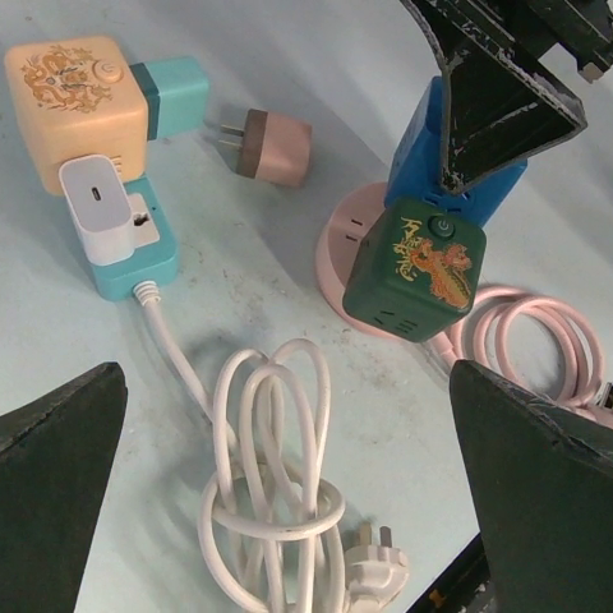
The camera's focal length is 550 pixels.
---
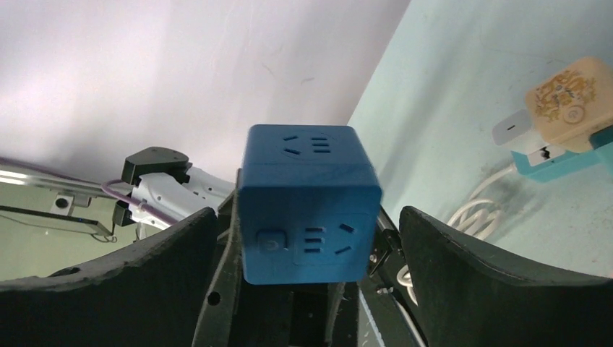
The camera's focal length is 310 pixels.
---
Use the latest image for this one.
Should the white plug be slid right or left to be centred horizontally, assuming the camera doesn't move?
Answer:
left
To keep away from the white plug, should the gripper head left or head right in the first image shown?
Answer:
right
